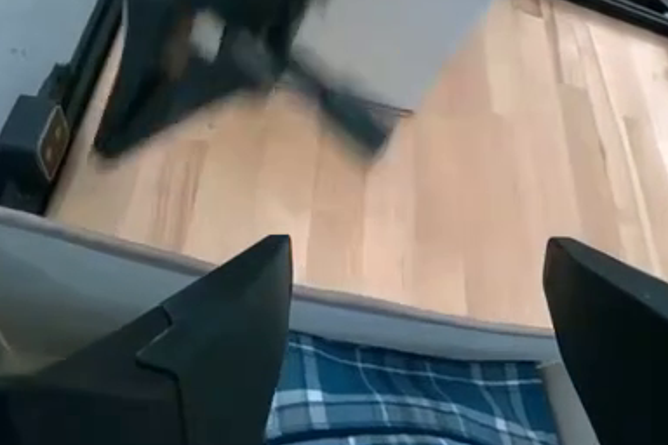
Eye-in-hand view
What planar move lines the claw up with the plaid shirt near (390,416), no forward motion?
0.1 centimeters left / 22.8 centimeters down

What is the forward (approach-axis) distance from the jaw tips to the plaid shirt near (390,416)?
Roughly 19.8 centimeters

